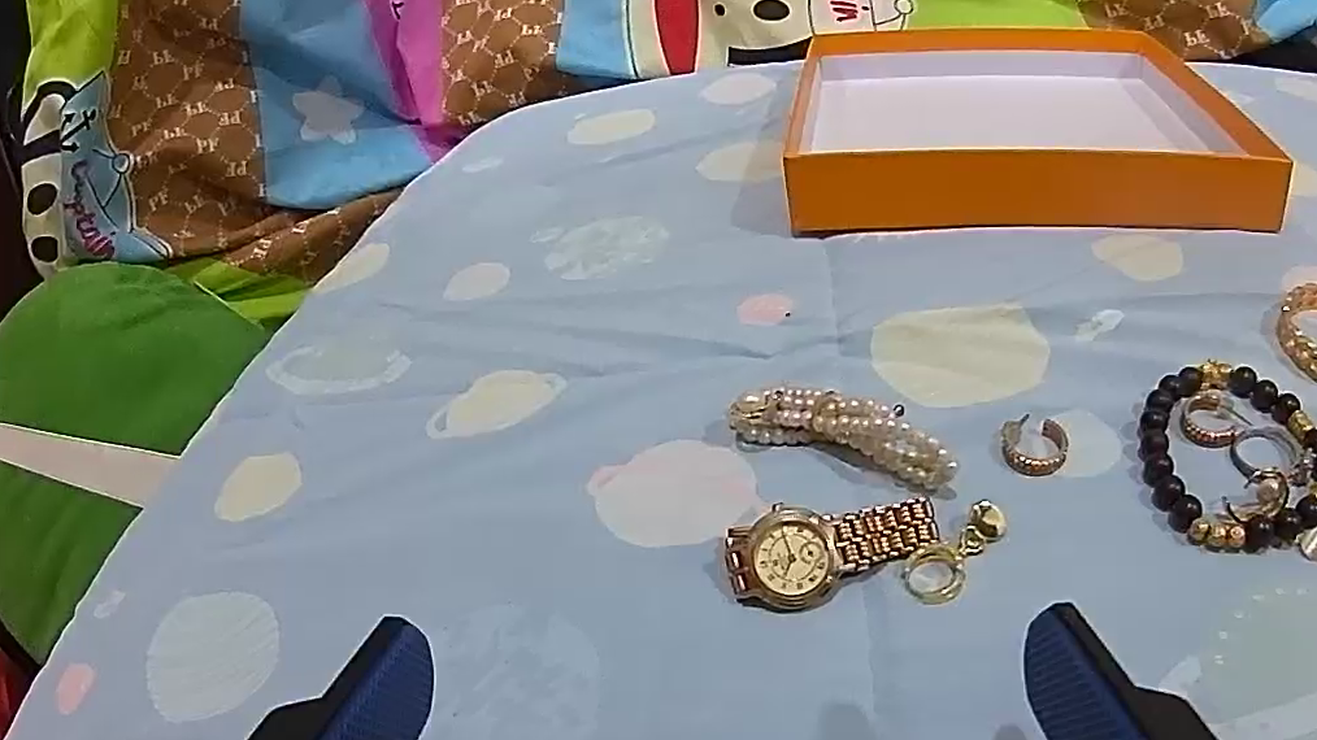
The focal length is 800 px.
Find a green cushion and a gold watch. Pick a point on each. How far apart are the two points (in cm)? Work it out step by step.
Green cushion: pixel (120, 353), depth ≈ 40.6 cm
Gold watch: pixel (790, 558), depth ≈ 17.5 cm
Difference in the image plane ≈ 40.7 cm
Depth difference = 40.6 - 17.5 = 23.1 cm
Straight-line distance = sqrt(difference in the image plane^2 + depth difference^2) = sqrt(40.7^2 + 23.1^2) = 46.8 cm
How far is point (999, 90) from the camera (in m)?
0.414
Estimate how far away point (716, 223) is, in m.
0.326
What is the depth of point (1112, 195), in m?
0.269
